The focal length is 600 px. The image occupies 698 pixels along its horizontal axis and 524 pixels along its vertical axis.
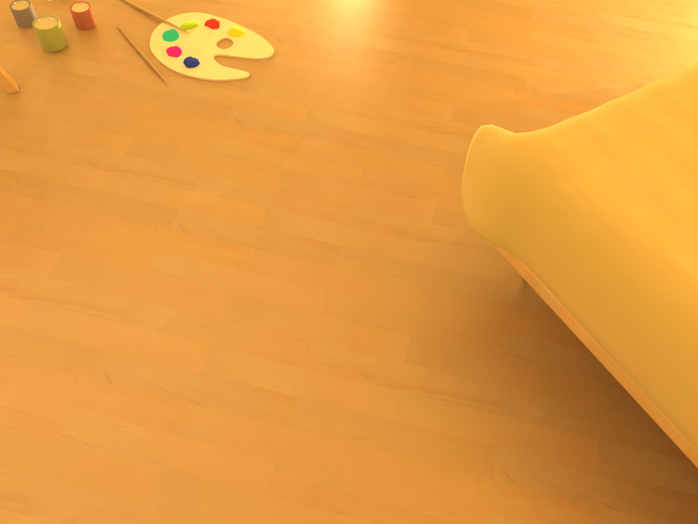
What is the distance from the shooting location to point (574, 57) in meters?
1.93

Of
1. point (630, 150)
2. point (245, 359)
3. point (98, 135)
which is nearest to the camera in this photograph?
point (630, 150)

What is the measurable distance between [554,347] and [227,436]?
709mm

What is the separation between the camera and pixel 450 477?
3.71 ft

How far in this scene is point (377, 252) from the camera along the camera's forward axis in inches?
56.0

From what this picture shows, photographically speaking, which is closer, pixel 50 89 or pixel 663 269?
pixel 663 269

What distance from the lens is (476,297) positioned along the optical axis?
1367 mm

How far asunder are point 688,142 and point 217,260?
3.21ft

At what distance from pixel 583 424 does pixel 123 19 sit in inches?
67.9

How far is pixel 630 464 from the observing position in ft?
3.84

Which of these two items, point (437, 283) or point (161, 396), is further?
point (437, 283)

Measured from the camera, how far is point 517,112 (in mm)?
1753

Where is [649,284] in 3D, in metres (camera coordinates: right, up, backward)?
(0.45, -0.03, -0.91)

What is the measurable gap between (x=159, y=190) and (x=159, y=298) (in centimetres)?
32

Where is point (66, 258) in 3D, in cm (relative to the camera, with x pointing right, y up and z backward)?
(-63, 1, -135)

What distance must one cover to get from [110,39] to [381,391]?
1354mm

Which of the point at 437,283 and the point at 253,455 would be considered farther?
the point at 437,283

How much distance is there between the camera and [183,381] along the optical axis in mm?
1204

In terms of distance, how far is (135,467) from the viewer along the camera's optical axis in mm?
1101

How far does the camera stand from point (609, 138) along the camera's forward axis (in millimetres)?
1067

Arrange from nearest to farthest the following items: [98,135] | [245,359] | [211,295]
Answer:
[245,359]
[211,295]
[98,135]

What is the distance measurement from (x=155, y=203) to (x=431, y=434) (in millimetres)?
838

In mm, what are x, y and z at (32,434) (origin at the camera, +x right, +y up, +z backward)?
(-588, -319, -1122)
